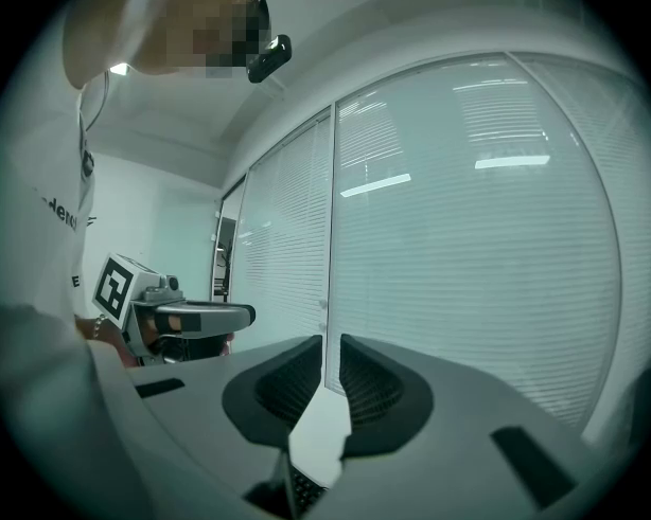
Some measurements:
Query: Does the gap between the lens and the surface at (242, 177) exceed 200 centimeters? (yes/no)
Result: no
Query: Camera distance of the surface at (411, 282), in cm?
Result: Roughly 46.0 centimeters from the viewpoint.
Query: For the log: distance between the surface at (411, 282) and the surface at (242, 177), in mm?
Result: 1808 millimeters or so.
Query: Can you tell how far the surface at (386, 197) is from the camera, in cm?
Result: Close to 54.0 centimeters.
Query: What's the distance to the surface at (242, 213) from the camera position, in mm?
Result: The surface at (242, 213) sits about 1298 millimeters away.
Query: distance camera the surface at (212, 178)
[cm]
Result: The depth is 177.6 centimeters.
